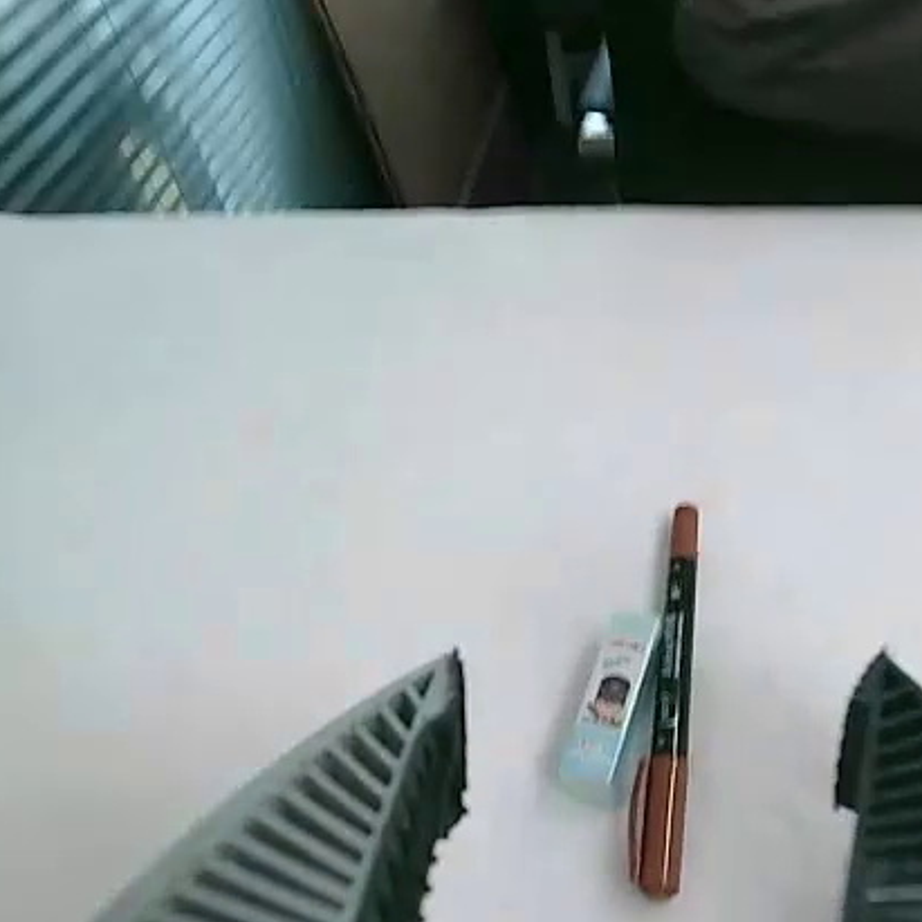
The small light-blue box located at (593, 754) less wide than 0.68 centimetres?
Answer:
no
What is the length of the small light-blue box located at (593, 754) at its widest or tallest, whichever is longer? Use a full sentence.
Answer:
Lengthwise, the small light-blue box located at (593, 754) comes in at around 6.0 centimetres.
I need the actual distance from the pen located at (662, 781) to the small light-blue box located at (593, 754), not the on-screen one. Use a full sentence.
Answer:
The distance separating the pen located at (662, 781) and the small light-blue box located at (593, 754) is roughly 2.1 centimetres.
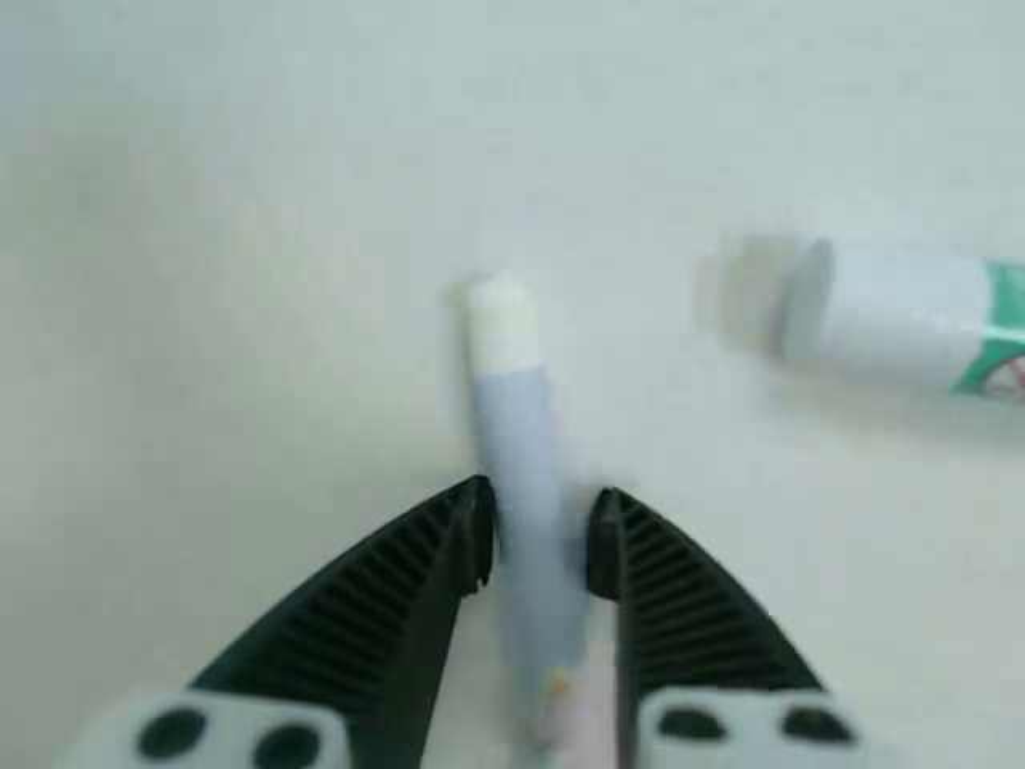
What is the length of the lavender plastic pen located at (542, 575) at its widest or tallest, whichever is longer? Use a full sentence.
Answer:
Lengthwise, the lavender plastic pen located at (542, 575) comes in at around 8.3 centimetres.
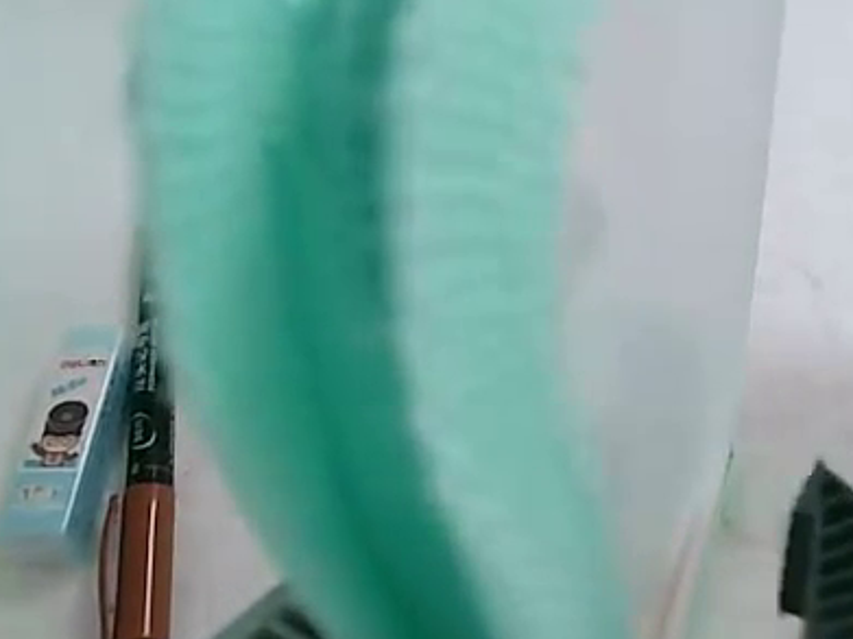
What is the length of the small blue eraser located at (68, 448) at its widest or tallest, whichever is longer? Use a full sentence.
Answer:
Lengthwise, the small blue eraser located at (68, 448) comes in at around 6.2 centimetres.
